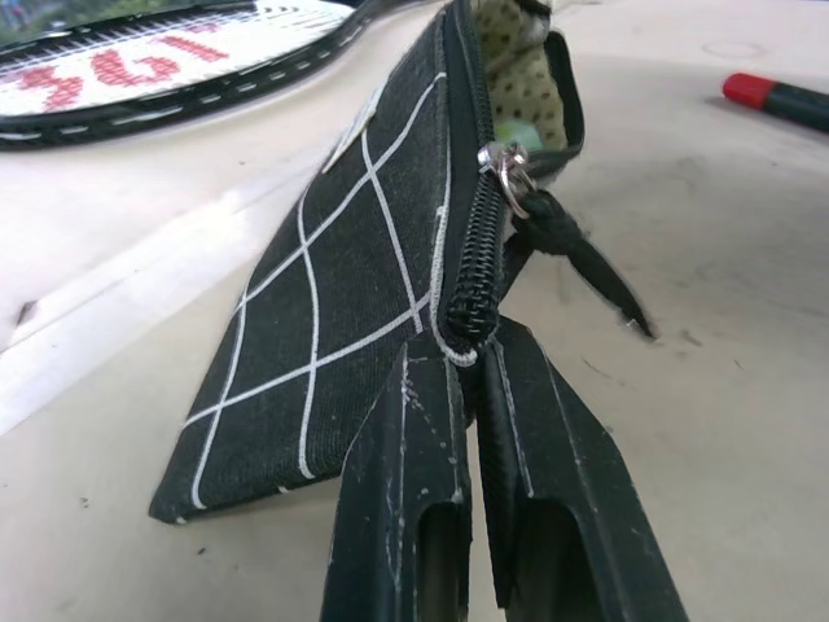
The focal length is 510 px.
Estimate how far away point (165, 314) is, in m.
0.195
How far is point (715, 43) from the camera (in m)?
0.402
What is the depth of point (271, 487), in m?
0.126
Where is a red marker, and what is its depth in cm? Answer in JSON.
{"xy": [805, 106], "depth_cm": 27.9}
